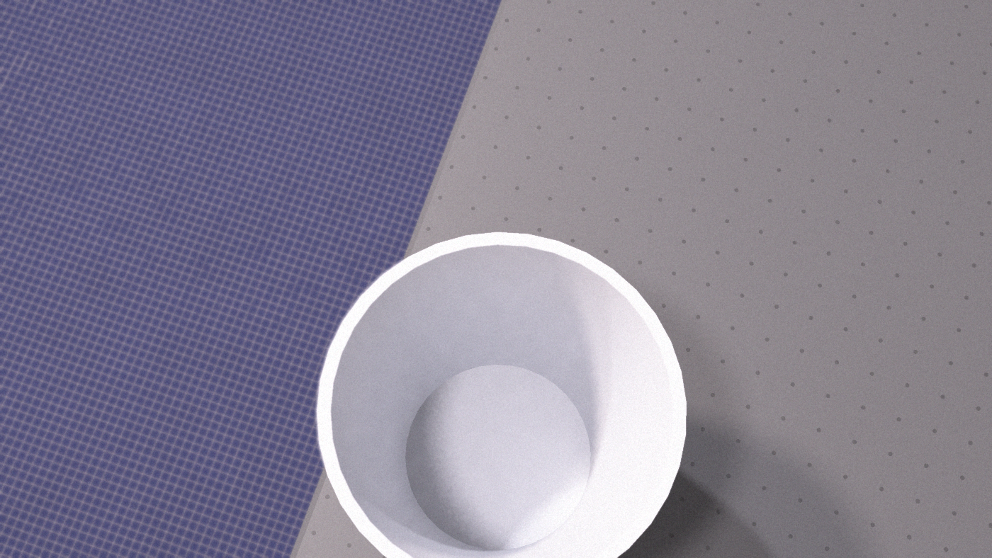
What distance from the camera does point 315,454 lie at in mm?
1145

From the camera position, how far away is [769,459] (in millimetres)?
349

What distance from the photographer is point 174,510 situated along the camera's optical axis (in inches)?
44.45

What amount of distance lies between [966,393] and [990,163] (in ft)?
0.239

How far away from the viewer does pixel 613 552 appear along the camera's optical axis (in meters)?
0.266

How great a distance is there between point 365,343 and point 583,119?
4.84 inches

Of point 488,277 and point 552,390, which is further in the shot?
point 552,390

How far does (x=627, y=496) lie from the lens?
291mm

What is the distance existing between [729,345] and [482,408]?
0.075 metres

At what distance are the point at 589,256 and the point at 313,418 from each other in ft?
2.955

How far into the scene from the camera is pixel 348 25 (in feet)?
4.175

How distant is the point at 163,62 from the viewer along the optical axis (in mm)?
1258

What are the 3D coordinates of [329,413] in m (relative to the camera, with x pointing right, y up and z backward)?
(-0.037, -0.030, -0.275)

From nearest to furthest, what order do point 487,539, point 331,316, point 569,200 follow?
point 487,539, point 569,200, point 331,316

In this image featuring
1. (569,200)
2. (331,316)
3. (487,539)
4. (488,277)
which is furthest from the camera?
(331,316)

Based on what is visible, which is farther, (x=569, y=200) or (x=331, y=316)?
(x=331, y=316)

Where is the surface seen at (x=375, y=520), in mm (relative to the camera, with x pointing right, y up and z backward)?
(-27, -54, -275)

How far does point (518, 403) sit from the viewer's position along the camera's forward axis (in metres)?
0.349

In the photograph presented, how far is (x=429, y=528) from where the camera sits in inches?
12.81

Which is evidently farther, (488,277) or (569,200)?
(569,200)

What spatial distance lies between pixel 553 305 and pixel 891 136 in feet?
0.448

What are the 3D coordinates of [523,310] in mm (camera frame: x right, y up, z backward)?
(7, -8, -317)

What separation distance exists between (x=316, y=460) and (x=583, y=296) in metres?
0.882
